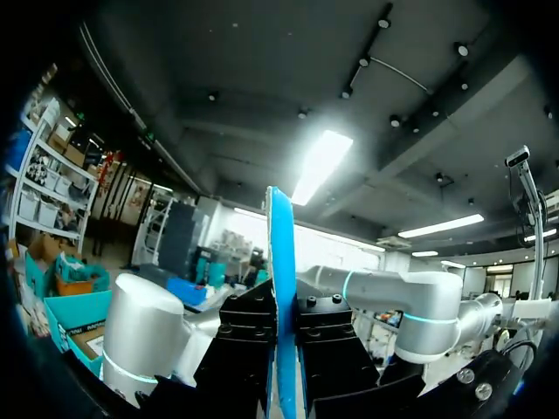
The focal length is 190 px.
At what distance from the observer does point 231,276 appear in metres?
3.91

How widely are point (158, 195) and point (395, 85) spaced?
4834mm

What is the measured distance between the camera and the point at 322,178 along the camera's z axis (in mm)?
2367

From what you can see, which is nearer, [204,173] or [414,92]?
[414,92]

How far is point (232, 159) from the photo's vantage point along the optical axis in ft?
10.93

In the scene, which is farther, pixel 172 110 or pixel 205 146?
pixel 205 146

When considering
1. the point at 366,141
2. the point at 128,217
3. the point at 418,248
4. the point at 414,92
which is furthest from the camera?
the point at 418,248

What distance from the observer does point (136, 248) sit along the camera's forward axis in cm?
323.2

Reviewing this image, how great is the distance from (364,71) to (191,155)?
10.640 ft

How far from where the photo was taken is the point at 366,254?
471.4cm

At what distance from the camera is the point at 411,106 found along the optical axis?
4.388ft

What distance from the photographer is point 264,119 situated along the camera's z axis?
2.30 metres

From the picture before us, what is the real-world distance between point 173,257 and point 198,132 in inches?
89.77

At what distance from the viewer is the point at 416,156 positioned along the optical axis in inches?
61.67

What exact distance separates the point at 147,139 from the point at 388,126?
3.81m

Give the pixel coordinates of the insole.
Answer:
(281, 305)

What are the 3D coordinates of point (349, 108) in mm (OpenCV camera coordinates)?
(731, -1192, 1741)

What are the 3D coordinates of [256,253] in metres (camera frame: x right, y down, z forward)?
(-0.648, 0.889, 4.106)
